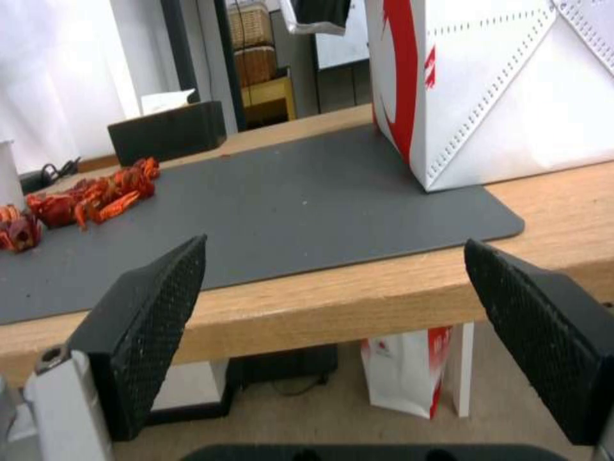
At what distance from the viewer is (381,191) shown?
11.69 inches

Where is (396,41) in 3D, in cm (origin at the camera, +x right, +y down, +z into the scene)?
(8.3, -13.8, 29.5)

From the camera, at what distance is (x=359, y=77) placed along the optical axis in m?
2.690

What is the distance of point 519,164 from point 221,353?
26.2cm

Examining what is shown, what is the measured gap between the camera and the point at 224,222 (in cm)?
31.3

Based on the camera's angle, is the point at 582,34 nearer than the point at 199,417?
Yes

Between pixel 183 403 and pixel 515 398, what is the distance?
1.143 m

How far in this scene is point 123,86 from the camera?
31.14 inches

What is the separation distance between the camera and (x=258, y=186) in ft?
1.289

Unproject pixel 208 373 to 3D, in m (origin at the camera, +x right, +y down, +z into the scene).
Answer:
(-0.356, 0.372, 1.102)

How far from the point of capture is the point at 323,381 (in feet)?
3.897

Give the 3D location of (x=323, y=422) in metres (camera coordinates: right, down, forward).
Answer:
(0.051, 0.484, 1.061)

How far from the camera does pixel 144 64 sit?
87.7 cm

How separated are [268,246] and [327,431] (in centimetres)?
92.5

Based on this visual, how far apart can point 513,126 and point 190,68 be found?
918 millimetres

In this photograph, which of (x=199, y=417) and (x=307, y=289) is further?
(x=199, y=417)

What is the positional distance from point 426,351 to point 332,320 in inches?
33.31

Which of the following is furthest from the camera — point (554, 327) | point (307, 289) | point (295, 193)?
point (295, 193)

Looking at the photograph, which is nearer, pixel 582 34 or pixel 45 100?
pixel 582 34

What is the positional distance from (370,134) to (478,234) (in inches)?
12.48

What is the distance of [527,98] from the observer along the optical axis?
0.246 metres

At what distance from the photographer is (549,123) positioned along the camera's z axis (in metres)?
0.252

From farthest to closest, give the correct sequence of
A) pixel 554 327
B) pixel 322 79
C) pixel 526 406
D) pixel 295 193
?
pixel 322 79 > pixel 526 406 > pixel 295 193 > pixel 554 327
